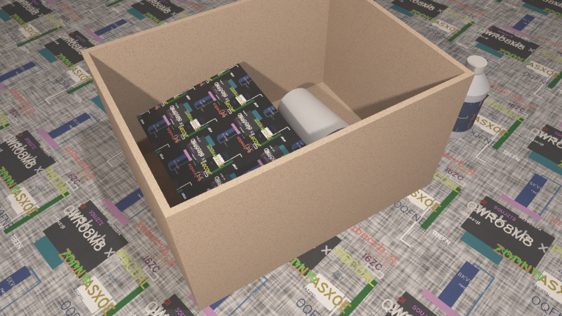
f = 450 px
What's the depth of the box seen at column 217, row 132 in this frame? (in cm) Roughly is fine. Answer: 61 cm
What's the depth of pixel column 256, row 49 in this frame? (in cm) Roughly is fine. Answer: 73 cm
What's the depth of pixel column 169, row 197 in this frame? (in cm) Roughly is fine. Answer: 70 cm
